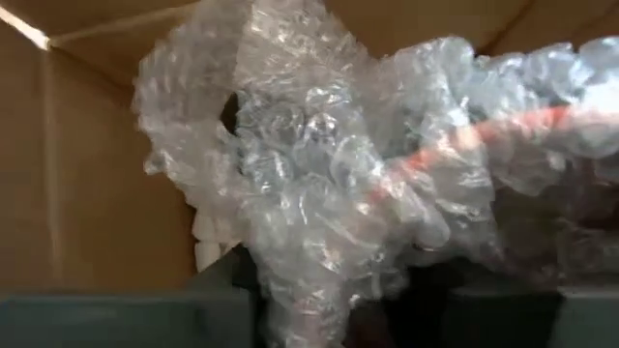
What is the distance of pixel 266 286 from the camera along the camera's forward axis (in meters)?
0.066

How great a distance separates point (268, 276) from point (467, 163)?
0.048m

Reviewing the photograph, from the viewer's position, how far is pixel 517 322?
43mm

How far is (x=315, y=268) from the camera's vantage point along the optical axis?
0.064 m

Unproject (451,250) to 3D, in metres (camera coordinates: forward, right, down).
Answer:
(0.070, 0.032, 0.017)

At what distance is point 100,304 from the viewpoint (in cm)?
3.5

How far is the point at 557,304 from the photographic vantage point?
3.7 centimetres

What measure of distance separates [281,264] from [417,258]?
31 mm

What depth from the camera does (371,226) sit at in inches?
2.56

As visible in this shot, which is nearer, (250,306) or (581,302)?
(581,302)

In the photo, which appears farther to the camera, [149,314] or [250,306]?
[250,306]

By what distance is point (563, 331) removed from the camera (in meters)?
0.037

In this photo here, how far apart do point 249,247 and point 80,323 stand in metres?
0.038

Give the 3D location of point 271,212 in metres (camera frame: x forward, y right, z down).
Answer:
(0.069, -0.008, 0.008)

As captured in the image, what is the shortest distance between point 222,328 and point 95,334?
0.015 m

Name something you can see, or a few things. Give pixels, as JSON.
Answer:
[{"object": "bubble wrap", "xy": [309, 289]}]

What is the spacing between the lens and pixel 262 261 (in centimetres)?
6.7
